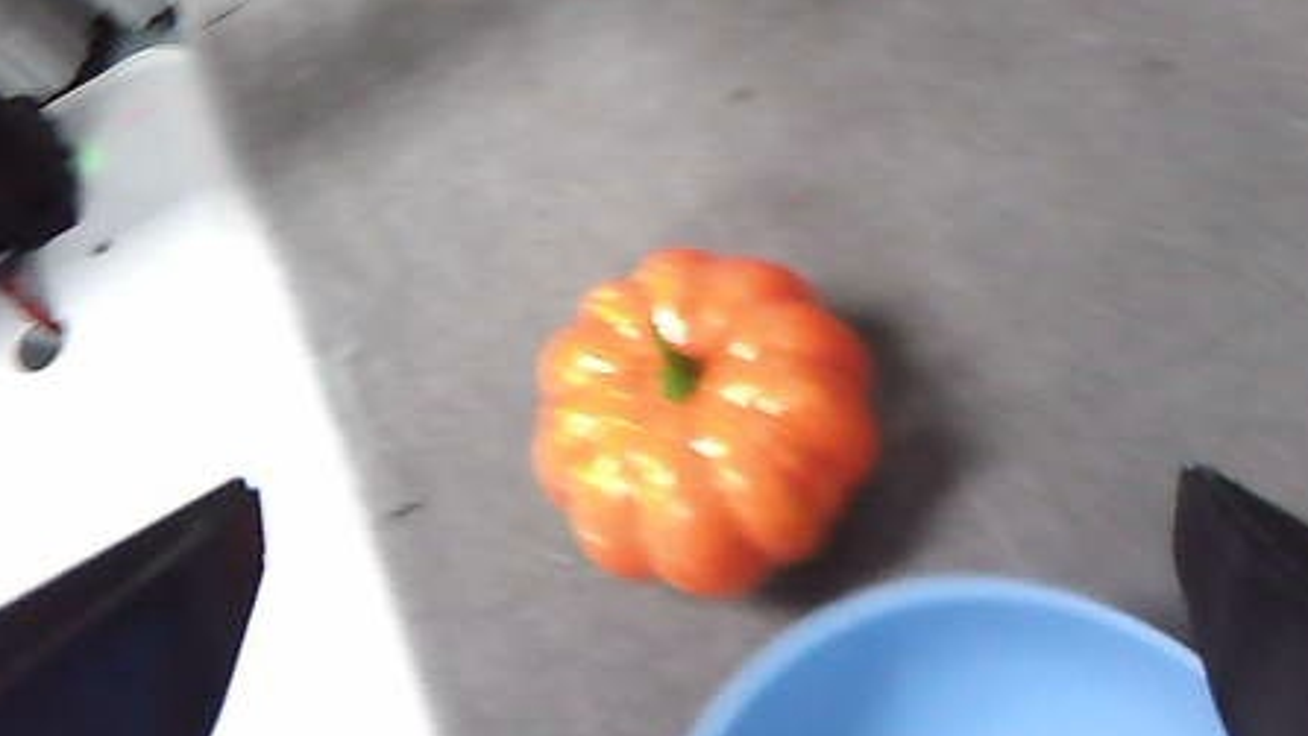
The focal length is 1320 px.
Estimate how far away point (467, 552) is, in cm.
36.0
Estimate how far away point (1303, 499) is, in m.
0.304
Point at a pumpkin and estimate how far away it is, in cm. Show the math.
Position in the image: (705, 444)
Opposite edges: (705, 253), (705, 593)
Apparent size = 593 − 253 = 340 px
Actual size ≈ 8.1 cm
Distance = focal length × actual size ÷ apparent size = 1320 × 8.1 ÷ 340 = 31.4 cm
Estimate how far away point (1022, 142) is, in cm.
37.1
